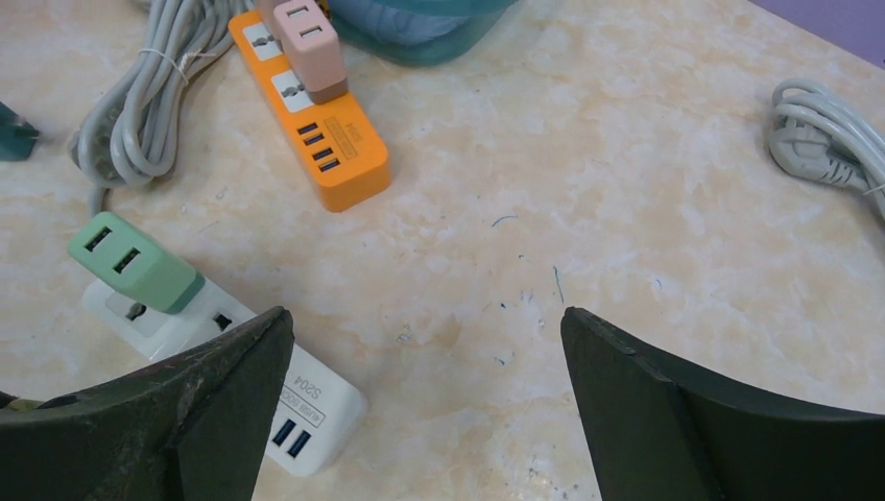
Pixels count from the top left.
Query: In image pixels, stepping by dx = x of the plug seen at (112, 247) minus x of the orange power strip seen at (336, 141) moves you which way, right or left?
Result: Left.
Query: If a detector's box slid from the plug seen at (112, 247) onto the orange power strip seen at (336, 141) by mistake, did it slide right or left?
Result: Right.
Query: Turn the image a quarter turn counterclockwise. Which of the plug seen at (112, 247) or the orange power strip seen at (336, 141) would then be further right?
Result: The plug.
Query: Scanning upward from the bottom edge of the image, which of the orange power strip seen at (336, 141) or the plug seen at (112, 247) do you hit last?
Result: The orange power strip.
